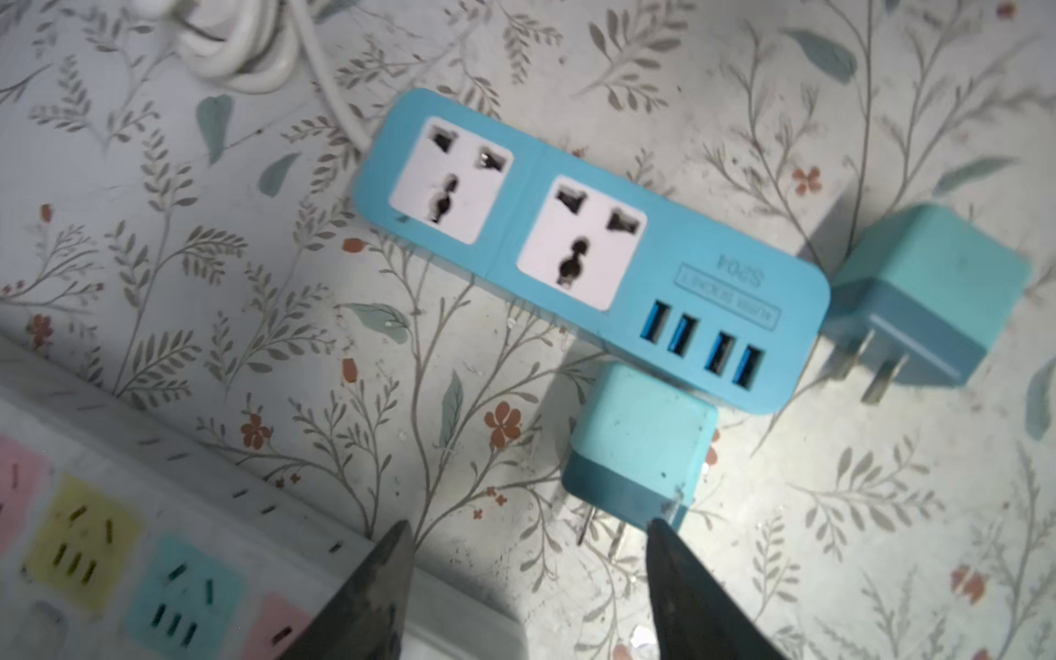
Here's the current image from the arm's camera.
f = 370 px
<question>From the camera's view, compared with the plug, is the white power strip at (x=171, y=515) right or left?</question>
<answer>Left</answer>
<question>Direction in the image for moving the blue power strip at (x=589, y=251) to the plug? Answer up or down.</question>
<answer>Down</answer>
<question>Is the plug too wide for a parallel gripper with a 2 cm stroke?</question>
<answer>Yes</answer>
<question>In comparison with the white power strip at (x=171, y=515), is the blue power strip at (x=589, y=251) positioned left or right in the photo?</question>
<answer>Right</answer>
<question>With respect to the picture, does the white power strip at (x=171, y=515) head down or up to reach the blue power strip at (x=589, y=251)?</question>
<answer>Up</answer>
